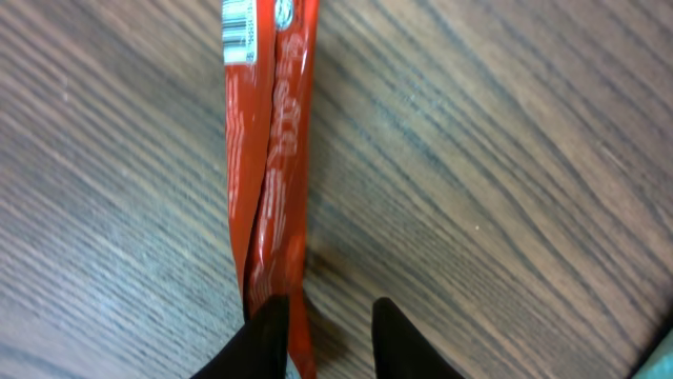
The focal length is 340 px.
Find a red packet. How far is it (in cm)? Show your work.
Pixel: (267, 25)
Opposite edges: (228, 189), (307, 189)
Size in the image = 307 − 228 = 79 px
Real size ≈ 2.2 cm
Depth = focal length × real size ÷ size in the image = 340 × 2.2 ÷ 79 = 9.5 cm
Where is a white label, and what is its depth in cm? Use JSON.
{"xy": [246, 43], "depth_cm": 9.0}
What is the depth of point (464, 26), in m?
0.104
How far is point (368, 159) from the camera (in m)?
0.109
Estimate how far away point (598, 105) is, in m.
0.111
